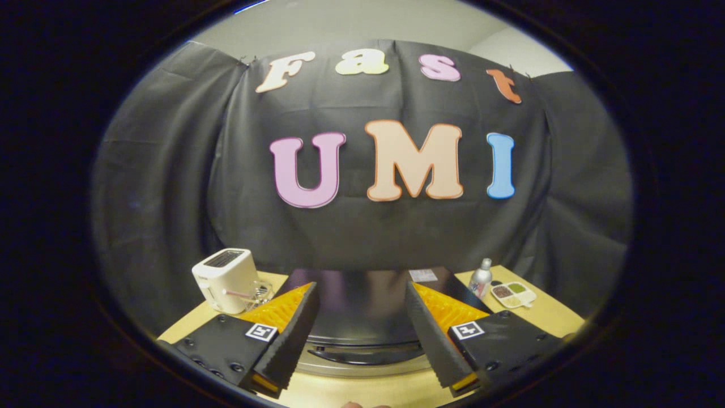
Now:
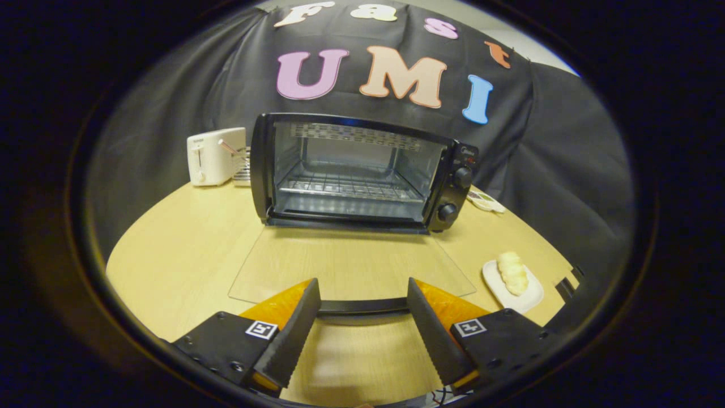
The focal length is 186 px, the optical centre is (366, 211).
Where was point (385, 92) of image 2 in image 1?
[397, 192]
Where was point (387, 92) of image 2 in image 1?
[399, 192]
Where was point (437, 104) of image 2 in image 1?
[459, 191]
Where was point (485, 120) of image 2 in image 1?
[512, 190]
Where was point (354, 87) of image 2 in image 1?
[360, 189]
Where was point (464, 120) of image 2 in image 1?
[490, 200]
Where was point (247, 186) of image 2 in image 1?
hidden
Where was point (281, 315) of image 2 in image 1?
on the gripper
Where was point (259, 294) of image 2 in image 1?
out of view
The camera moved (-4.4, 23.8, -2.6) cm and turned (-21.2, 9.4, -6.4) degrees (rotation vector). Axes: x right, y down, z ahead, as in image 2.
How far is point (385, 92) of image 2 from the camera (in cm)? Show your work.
Same point in image 1: (397, 192)
Lens distortion: too large to triangulate
Estimated depth ≈ 57.9 cm
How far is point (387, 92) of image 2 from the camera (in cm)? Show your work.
Same point in image 1: (399, 192)
Lens distortion: too large to triangulate
Estimated depth ≈ 58.1 cm
